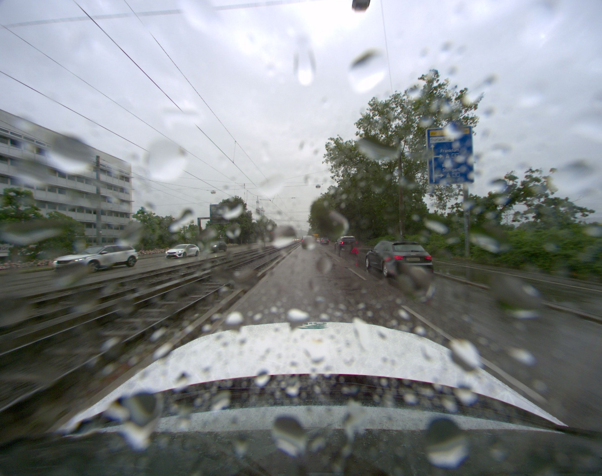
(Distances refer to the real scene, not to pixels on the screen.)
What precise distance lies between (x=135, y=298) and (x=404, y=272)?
825cm

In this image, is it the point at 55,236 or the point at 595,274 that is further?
the point at 55,236

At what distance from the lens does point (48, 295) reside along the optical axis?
24.2 ft

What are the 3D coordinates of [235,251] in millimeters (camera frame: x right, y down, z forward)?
(-9283, 2000, 30170)

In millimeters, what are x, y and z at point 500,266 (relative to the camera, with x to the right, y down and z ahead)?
(8825, 1308, 10182)

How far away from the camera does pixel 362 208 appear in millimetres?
37959

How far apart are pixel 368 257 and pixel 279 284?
534 centimetres

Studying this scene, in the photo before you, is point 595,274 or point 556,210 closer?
point 595,274

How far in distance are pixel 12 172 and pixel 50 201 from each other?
7.08 m

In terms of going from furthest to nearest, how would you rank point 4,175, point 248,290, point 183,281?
point 4,175 → point 183,281 → point 248,290

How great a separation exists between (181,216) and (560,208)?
50.6 metres

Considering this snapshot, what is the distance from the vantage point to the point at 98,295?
24.1 feet

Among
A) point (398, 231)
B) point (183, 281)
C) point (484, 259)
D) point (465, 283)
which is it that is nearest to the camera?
point (465, 283)

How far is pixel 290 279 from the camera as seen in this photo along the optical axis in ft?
26.1

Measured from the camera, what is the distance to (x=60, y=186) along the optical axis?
46455 millimetres

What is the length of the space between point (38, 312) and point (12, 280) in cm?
894

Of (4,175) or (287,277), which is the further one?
(4,175)

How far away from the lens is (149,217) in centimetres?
3172

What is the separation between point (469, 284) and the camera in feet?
23.7

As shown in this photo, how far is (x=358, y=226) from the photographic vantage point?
40.2m

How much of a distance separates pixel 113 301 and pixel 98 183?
28.1m

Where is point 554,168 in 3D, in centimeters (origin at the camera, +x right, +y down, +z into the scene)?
(1988, -533, 1797)

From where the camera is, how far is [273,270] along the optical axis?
10199 millimetres
